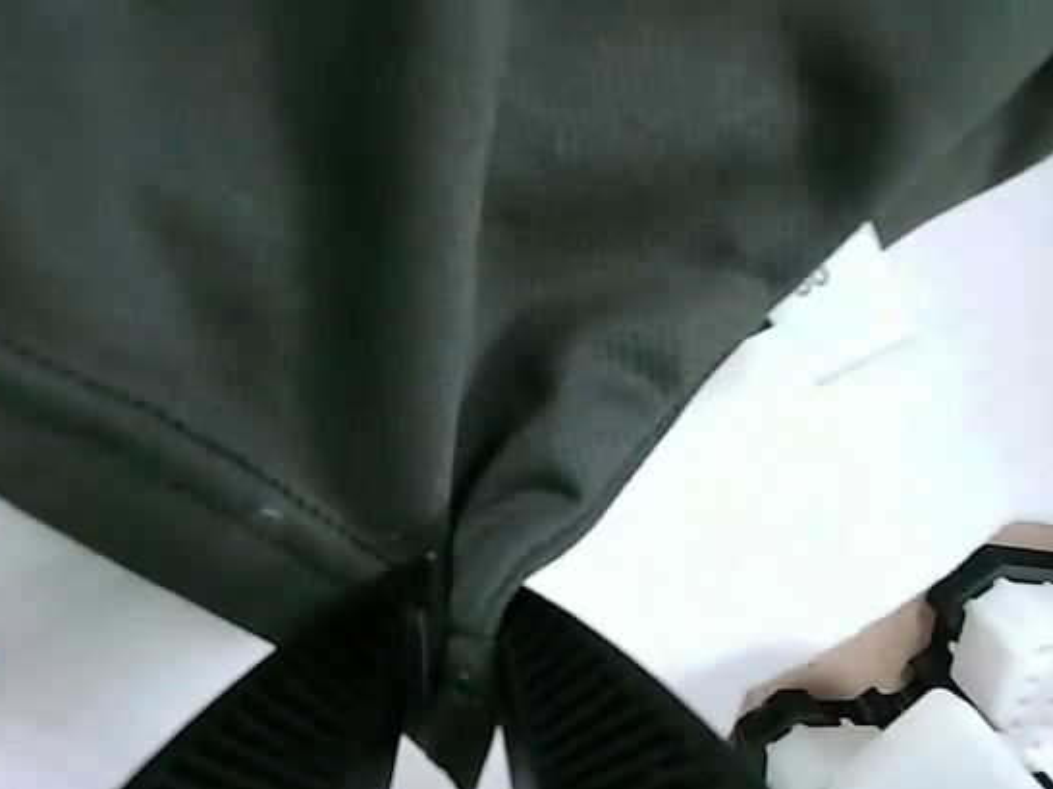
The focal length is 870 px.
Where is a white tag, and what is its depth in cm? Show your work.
Pixel: (843, 317)
Edge pixels: (780, 339), (892, 278)
Apparent size = √((892 - 780)² + (339 - 278)²) = 128 px
Real size ≈ 2.0 cm
Distance from the camera = focal length · real size / apparent size = 870 · 2.0 / 128 = 13.6 cm
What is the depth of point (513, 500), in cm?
12.8
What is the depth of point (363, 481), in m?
0.128
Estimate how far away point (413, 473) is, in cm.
12.6
